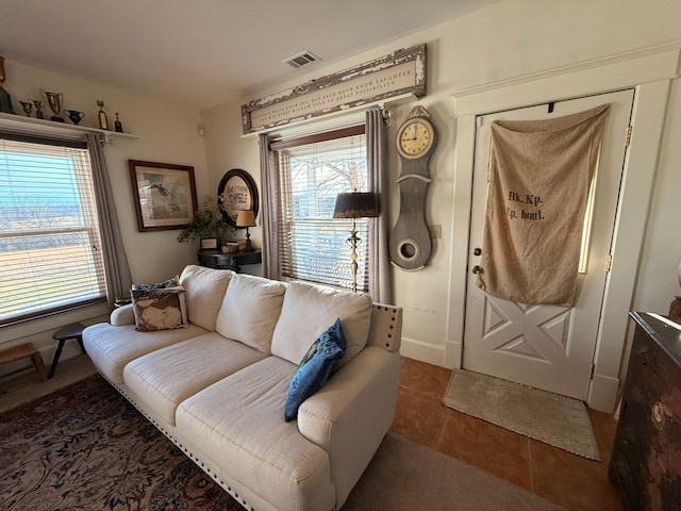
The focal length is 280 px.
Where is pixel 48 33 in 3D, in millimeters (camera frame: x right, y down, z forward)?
(-2133, -1620, 2053)

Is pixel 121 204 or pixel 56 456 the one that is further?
pixel 121 204

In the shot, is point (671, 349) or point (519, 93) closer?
point (671, 349)

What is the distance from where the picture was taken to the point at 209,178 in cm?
389

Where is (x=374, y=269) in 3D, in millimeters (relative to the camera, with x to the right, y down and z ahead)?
(309, 132, 2588)

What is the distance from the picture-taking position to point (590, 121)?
1714 mm

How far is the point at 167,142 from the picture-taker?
11.3ft

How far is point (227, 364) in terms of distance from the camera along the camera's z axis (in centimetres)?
175

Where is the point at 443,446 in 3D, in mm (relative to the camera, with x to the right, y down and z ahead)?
(604, 1124, 1654)

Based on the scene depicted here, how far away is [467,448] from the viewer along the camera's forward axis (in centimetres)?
164

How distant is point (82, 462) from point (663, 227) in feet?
11.8

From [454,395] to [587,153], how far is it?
1.83 meters

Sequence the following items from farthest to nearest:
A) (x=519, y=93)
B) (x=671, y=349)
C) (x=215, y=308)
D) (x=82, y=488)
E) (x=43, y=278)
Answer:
(x=43, y=278) > (x=215, y=308) > (x=519, y=93) > (x=82, y=488) > (x=671, y=349)

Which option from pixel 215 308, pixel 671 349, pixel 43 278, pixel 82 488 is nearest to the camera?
pixel 671 349

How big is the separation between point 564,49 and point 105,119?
3.96 meters

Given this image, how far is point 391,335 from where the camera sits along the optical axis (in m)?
1.59

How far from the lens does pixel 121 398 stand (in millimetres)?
2115

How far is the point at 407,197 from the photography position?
236 centimetres

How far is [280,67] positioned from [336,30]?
0.77m

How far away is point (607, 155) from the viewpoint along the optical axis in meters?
1.71

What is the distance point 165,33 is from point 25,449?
9.57 feet

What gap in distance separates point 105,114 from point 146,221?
1149 mm

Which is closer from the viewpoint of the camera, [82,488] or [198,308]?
[82,488]
